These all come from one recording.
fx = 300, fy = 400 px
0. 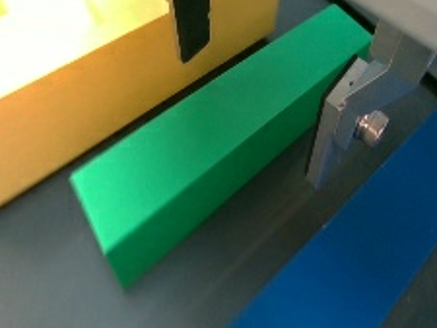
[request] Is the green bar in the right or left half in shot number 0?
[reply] left
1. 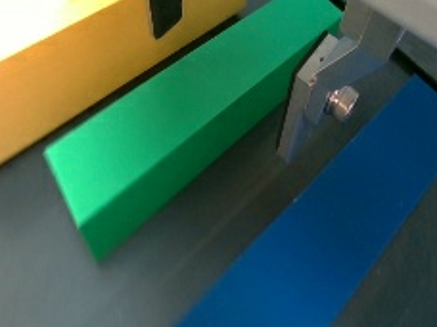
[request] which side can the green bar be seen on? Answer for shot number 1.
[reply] left
